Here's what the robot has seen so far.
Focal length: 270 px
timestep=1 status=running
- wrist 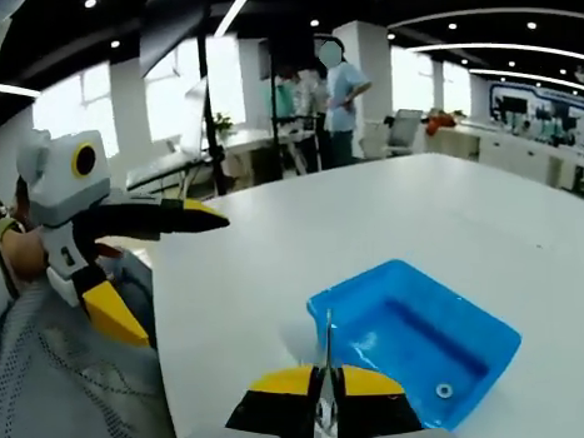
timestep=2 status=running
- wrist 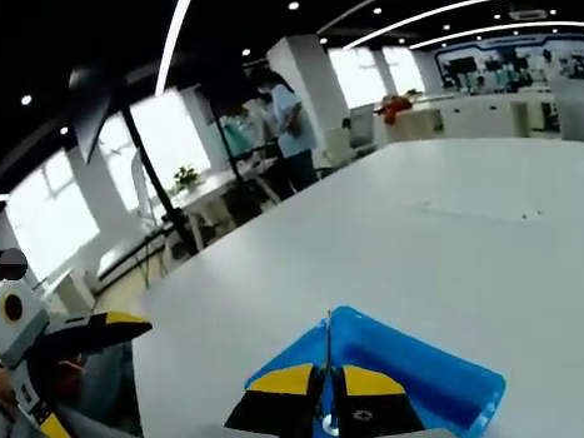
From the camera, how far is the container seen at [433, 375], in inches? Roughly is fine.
6 in.
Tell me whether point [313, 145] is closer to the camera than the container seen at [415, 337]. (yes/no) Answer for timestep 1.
No.
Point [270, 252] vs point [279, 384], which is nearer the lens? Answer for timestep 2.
Point [279, 384].
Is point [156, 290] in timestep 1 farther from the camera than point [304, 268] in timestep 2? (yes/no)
No.
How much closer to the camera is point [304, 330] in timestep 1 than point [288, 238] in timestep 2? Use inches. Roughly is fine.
12 in.
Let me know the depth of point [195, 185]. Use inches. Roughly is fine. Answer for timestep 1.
86 in.
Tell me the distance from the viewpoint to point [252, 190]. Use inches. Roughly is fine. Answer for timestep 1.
29 in.
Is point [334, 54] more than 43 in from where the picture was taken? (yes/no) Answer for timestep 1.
Yes.
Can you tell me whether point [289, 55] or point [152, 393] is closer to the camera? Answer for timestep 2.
Point [152, 393].
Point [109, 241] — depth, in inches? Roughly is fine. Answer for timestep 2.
139 in.
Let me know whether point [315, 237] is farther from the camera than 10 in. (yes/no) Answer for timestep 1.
Yes.
